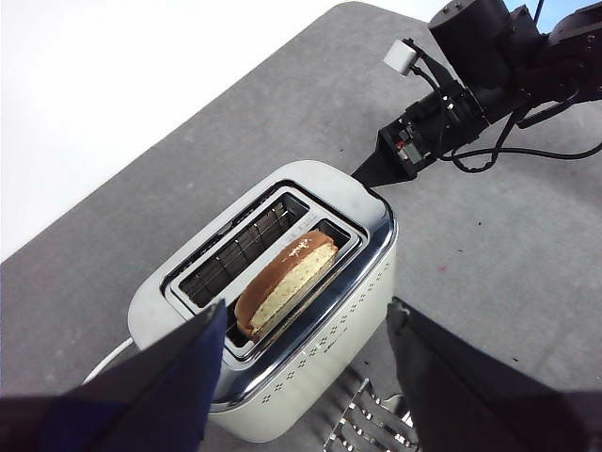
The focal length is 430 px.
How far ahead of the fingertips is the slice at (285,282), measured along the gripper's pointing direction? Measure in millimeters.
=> 178
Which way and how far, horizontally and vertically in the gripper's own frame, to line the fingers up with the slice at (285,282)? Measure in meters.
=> 0.017 to the left, then 0.084 down
